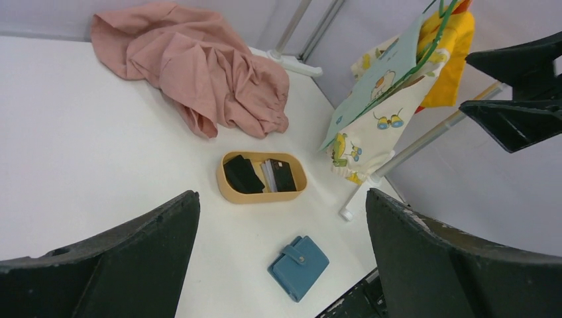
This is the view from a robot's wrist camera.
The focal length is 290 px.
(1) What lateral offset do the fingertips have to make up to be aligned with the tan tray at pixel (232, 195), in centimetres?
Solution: left by 9.3 centimeters
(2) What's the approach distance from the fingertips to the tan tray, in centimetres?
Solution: 20.5 centimeters
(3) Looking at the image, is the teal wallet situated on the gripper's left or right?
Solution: right
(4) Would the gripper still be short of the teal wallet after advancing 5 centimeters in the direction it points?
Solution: yep
